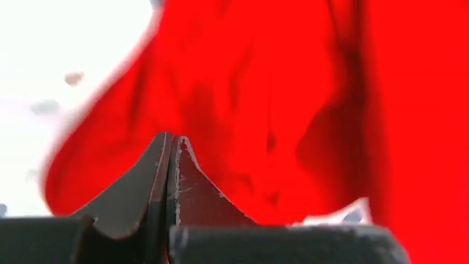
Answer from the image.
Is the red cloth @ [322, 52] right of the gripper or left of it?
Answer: right
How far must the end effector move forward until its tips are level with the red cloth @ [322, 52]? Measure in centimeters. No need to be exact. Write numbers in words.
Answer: nine centimetres
